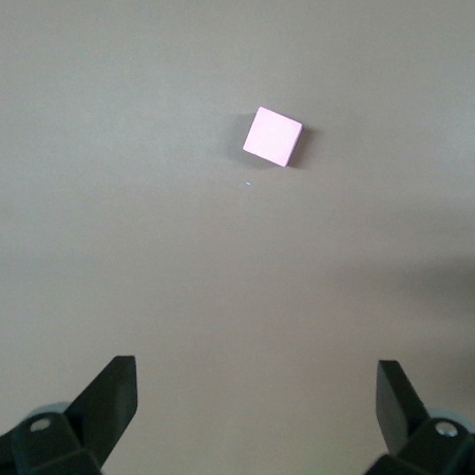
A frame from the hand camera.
How far should the fingers shift up or down, in the wrist frame, to be in line with the pink block?

0.151 m up

Does the TCP fall short of the pink block after 0.2 m along its heading?

yes

